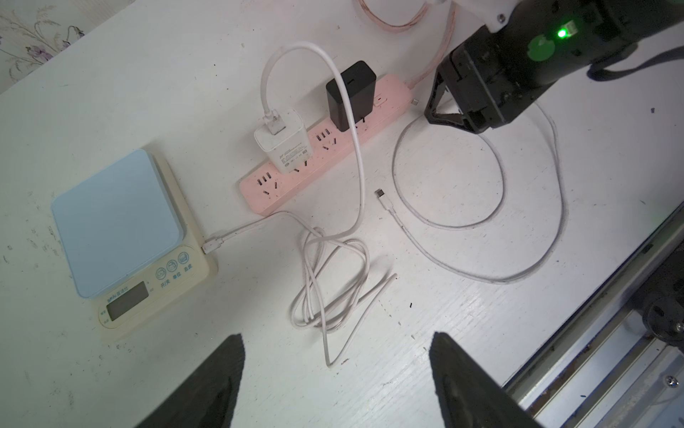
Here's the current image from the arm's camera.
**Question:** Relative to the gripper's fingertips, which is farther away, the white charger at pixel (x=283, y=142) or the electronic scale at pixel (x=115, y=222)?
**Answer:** the electronic scale

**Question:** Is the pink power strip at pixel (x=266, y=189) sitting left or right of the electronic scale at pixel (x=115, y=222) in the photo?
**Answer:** right

